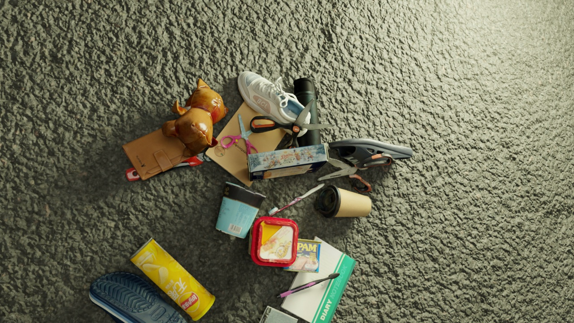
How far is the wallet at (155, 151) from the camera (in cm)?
100.8
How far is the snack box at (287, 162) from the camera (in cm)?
100.6
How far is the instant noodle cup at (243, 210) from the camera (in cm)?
103.5
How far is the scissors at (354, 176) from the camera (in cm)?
115.3
